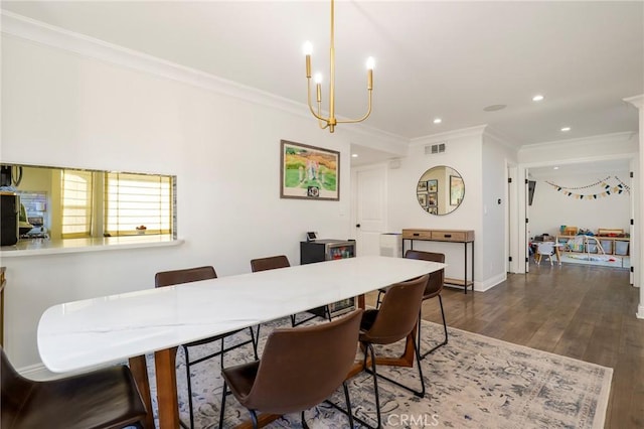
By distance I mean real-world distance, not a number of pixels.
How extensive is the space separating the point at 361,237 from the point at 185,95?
433cm

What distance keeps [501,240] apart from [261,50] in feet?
16.4

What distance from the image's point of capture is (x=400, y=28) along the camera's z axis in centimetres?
213

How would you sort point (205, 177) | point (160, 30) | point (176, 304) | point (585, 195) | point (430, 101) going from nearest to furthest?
point (176, 304)
point (160, 30)
point (205, 177)
point (430, 101)
point (585, 195)

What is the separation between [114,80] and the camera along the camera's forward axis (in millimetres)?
2434

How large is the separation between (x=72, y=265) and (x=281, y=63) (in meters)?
2.28

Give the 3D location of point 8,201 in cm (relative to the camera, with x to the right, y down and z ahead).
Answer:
(-213, -9, 207)

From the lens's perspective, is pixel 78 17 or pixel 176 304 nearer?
pixel 176 304

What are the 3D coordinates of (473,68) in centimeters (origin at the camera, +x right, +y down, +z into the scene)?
(136, -130, 272)

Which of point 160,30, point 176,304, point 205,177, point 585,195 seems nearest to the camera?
point 176,304

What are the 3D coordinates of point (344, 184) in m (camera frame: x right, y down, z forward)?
(0.32, -0.42, 4.30)

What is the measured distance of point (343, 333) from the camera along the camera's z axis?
1.15 metres

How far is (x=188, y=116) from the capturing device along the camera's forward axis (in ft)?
9.23

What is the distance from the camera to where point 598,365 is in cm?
238

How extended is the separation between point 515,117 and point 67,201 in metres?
5.02

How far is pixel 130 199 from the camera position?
102 inches

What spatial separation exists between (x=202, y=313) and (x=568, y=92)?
406cm

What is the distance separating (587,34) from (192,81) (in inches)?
125

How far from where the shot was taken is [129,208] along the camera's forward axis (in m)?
2.62

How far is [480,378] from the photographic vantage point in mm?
2197

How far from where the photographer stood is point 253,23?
209 centimetres

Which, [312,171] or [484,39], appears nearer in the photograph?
[484,39]

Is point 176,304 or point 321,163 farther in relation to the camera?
point 321,163
